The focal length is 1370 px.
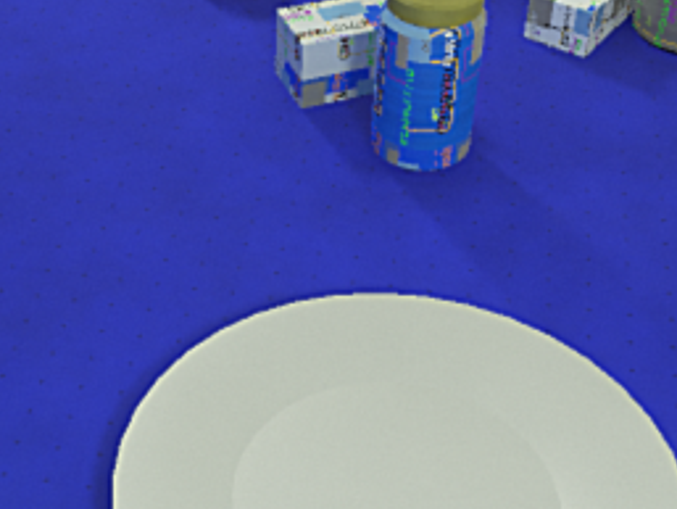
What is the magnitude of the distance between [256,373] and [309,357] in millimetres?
30

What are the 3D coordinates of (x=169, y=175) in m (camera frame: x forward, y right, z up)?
(0.851, -0.105, 0.049)

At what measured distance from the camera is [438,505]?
0.659m

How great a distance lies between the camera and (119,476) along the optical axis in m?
0.647

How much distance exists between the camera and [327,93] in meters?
0.911

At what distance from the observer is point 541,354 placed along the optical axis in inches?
28.61

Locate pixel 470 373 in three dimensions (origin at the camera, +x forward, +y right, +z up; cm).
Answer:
(72.1, 6.7, -6.1)

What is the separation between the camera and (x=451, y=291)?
0.781 metres

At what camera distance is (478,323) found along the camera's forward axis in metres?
0.742

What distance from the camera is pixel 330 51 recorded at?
89.1 centimetres

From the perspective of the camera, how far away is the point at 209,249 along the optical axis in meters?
0.799
